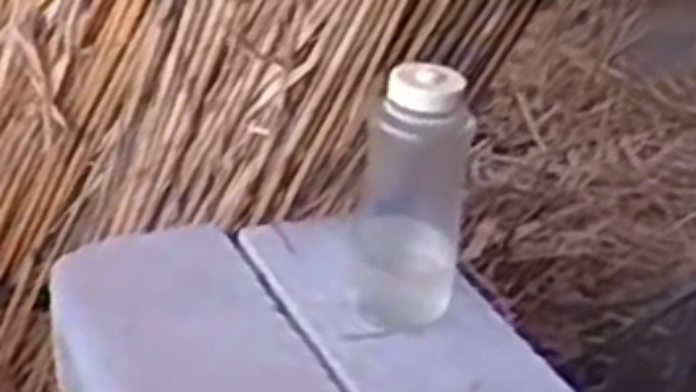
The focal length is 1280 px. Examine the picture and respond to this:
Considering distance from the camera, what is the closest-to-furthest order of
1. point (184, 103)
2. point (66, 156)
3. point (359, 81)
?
point (359, 81)
point (184, 103)
point (66, 156)

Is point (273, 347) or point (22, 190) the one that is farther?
point (22, 190)

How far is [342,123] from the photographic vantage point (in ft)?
4.376

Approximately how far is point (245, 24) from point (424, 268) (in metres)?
0.313

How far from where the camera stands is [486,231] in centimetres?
257.1

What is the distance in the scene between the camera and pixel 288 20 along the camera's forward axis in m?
1.291

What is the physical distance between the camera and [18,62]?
1.602 meters

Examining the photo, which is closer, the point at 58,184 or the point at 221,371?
the point at 221,371

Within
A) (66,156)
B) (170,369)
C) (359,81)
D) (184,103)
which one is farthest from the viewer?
(66,156)

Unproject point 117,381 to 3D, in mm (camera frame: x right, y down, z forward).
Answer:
(-214, 172, 1170)

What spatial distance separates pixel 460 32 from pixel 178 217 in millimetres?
384

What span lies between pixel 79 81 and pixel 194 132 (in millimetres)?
246

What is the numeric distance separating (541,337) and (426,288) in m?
0.660

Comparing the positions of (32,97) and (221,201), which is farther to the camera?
(32,97)

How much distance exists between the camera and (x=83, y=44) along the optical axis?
1.600m

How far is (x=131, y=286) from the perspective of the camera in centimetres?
128.5

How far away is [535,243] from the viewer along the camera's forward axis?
245.5 centimetres

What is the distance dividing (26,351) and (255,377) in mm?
664

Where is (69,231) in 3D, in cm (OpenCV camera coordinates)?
(-36.0, 4.6, 163.4)

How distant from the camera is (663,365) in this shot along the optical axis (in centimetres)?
175.2

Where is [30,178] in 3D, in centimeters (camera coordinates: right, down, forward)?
(-41.4, -2.4, 164.9)

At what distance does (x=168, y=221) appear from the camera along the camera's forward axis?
1.452 metres

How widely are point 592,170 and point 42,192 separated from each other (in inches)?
62.68
